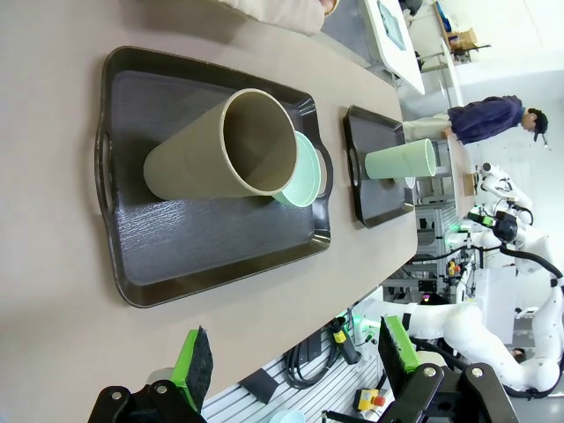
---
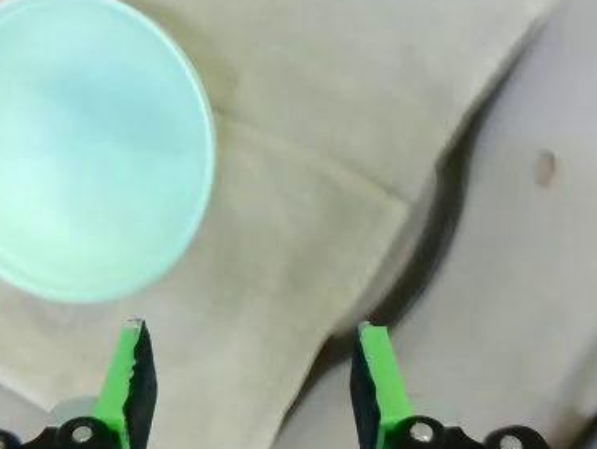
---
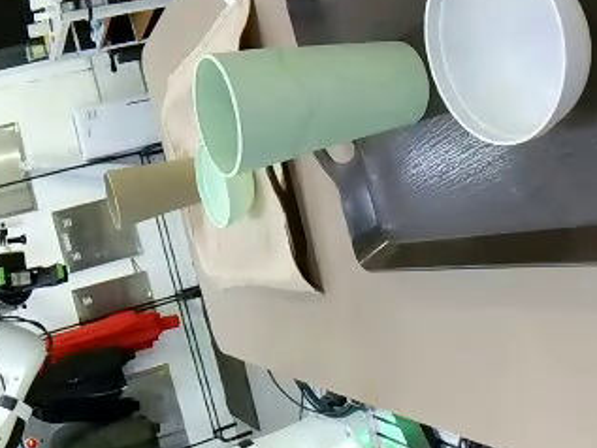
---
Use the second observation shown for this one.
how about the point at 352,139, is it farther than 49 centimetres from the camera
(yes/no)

no

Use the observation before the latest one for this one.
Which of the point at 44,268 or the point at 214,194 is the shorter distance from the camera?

the point at 44,268

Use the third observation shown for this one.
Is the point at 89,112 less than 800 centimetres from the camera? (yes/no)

yes

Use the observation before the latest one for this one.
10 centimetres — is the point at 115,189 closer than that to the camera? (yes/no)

no

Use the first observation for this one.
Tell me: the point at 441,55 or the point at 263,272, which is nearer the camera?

the point at 263,272

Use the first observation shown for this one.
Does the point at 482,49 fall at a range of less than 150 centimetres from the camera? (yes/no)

no

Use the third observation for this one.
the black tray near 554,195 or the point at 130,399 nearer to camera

the black tray near 554,195

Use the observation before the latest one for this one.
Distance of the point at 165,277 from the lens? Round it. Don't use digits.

twenty-six centimetres

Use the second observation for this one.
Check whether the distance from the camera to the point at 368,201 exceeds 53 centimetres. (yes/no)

no

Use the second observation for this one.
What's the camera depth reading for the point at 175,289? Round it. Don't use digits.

twenty-six centimetres

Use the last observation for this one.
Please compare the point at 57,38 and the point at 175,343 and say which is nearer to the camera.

the point at 57,38

